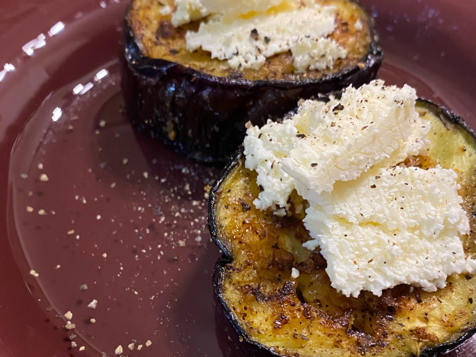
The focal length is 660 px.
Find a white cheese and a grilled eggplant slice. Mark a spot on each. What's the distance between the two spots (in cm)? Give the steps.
White cheese: pixel (365, 189), depth: about 14.5 cm
Grilled eggplant slice: pixel (219, 90), depth: about 18.5 cm
Difference in the image plane: about 4.3 cm
Depth difference = 18.5 - 14.5 = 4.0 cm
Straight-line distance = sqrt(difference in the image plane^2 + depth difference^2) = sqrt(4.3^2 + 4.0^2) = 5.9 cm
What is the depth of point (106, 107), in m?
0.212
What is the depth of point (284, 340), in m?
0.141
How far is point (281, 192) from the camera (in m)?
0.149
